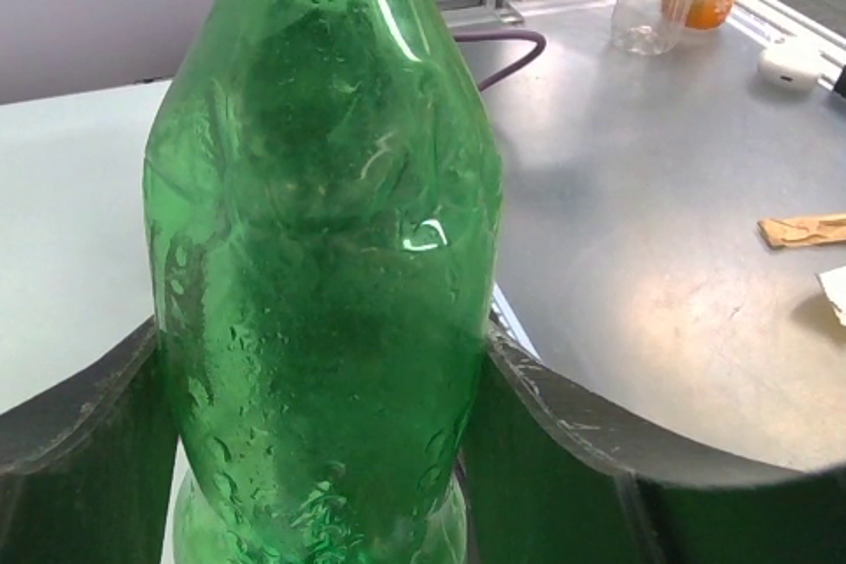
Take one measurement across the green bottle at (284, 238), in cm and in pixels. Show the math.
Real size ~ 5.5 cm
Edges: (149, 238), (494, 238)
Size in the image = 494 - 149 = 345 px
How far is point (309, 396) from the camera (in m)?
0.10
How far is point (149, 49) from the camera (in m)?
0.70
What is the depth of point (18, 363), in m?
0.40
